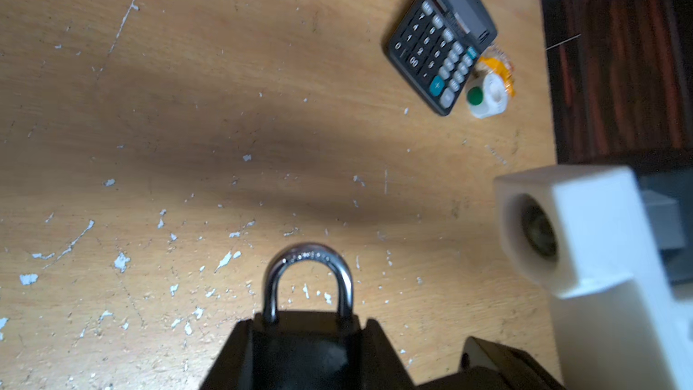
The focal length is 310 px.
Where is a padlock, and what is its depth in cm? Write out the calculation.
Location: (304, 344)
Edge pixels: (251, 336), (360, 336)
Size in pixels = 360 − 251 = 109 px
Actual size ≈ 2.9 cm
Depth = focal length × actual size ÷ size in pixels = 310 × 2.9 ÷ 109 = 8.2 cm
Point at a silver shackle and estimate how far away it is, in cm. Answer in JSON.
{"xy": [307, 250], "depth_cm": 8.4}
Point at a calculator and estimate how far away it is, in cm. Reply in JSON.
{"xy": [447, 31], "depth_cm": 38.7}
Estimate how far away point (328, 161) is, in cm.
31.0
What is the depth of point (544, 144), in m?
0.519
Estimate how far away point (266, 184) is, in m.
0.275
